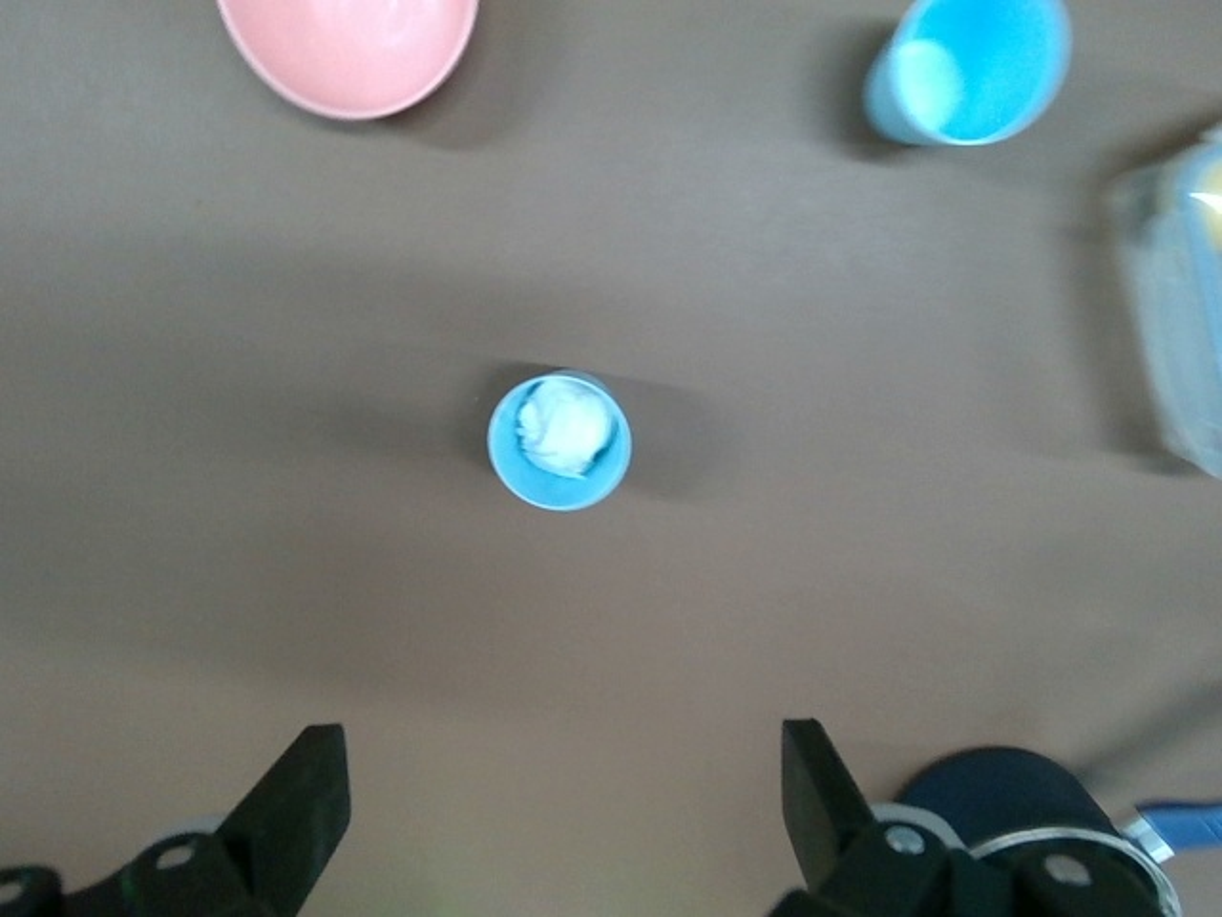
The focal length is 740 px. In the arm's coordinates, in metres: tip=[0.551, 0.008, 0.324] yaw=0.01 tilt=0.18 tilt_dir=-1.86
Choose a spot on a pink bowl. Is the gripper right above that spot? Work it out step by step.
Pink bowl: at (350, 48)
Spot straight below the gripper: (618, 424)
Error right in the picture ≈ -0.151 m
Error up in the picture ≈ 0.214 m
Picture right, in the arm's axes = (cos(yaw), sin(yaw)) = (cos(0.01), sin(0.01)) = (1.000, 0.010)
Picture up, in the arm's axes = (-sin(yaw), cos(yaw)) = (-0.010, 1.000)
Move = error right × picture right + error up × picture up = -0.151 × (1.000, 0.010) + 0.214 × (-0.010, 1.000) = (-0.153, 0.212) m
Goal = tip + move = (0.551, 0.008) + (-0.153, 0.212) = (0.398, 0.220) m
Length of the move = √((-0.153)² + 0.212²) = 0.261 m
Lined up (within 0.02 m)? 0.261 ≥ 0.02, so no
